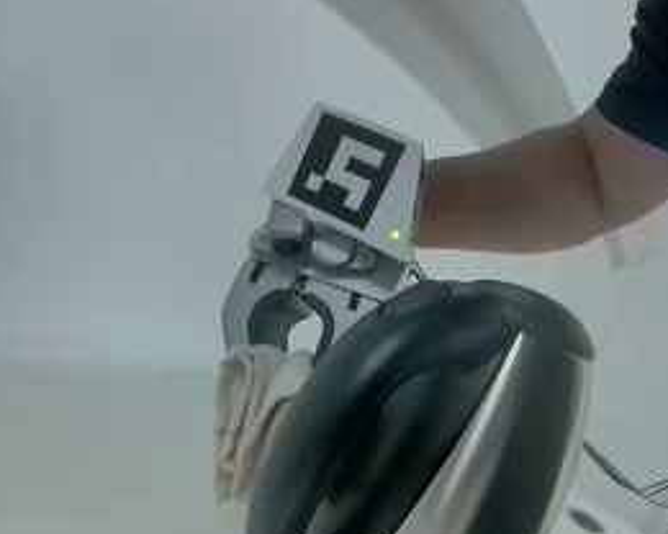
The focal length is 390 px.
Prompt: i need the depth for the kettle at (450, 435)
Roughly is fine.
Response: 5in

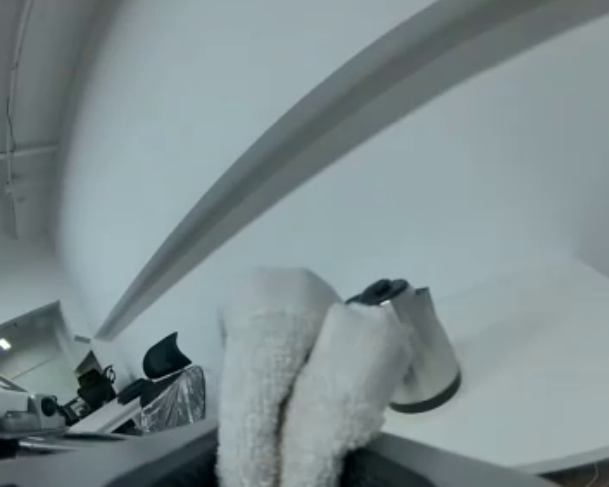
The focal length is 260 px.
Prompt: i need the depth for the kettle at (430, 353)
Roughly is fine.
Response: 15in

